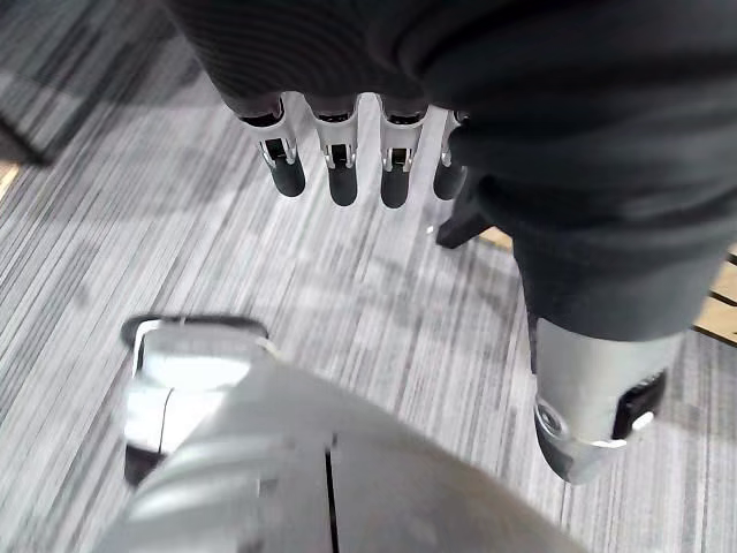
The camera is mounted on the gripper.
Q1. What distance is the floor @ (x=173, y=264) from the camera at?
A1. Approx. 53.7cm.

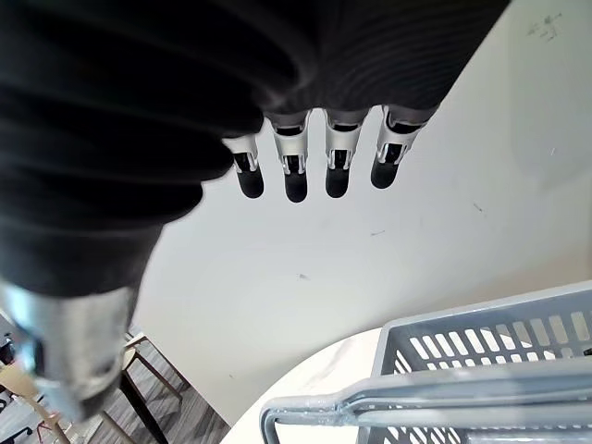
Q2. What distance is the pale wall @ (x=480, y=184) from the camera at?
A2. Approx. 45.5cm.

